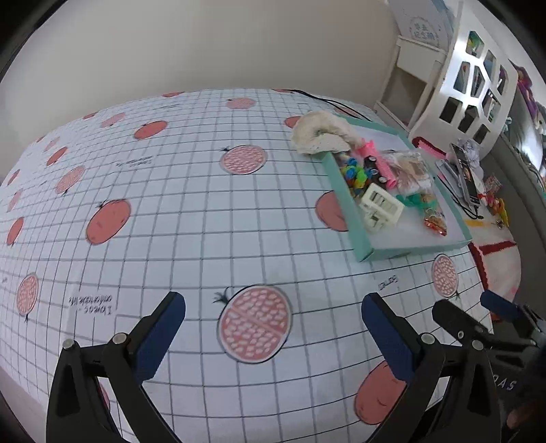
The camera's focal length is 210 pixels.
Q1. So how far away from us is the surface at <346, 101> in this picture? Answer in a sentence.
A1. The camera is separated from the surface at <346, 101> by 0.486 m.

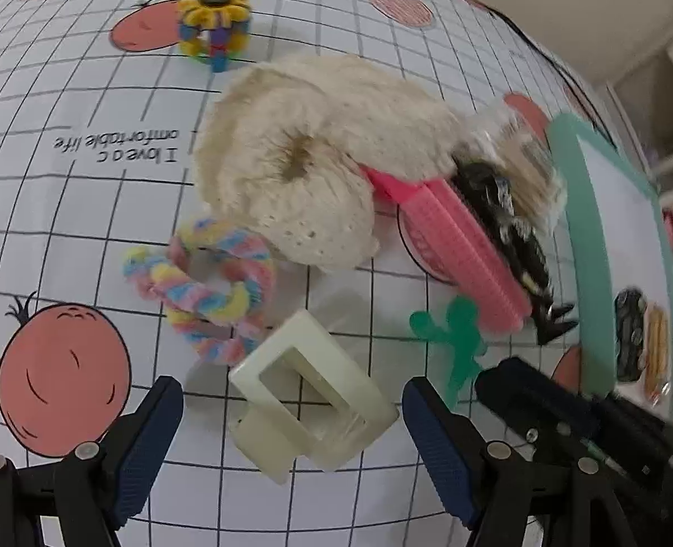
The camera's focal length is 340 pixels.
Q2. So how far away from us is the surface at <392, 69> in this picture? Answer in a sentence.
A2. The camera is separated from the surface at <392, 69> by 0.199 m.

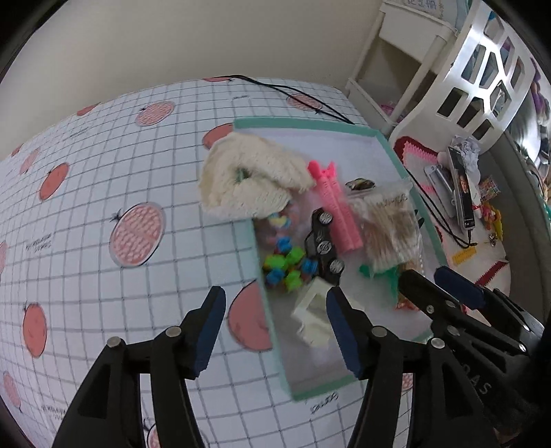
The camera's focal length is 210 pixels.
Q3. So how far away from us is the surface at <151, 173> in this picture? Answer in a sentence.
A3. The camera is separated from the surface at <151, 173> by 0.211 m.

